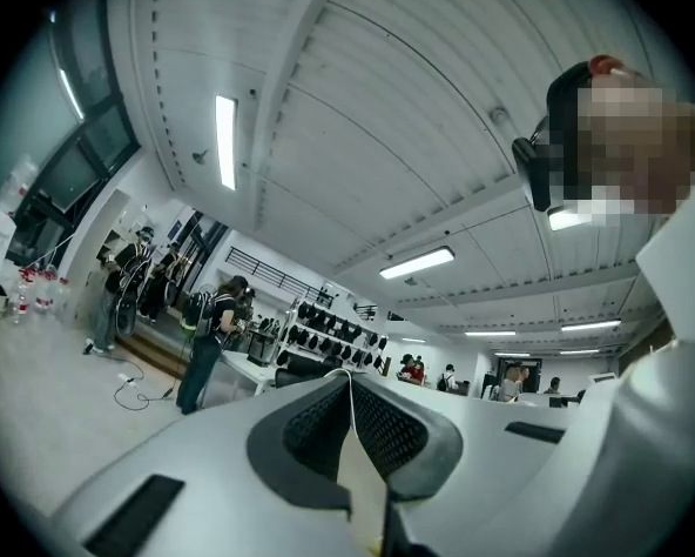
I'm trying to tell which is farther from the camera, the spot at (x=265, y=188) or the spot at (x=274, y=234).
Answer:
spot at (x=274, y=234)
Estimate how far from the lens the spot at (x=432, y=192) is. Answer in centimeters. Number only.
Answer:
156
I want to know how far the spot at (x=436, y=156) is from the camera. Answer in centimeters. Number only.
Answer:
124
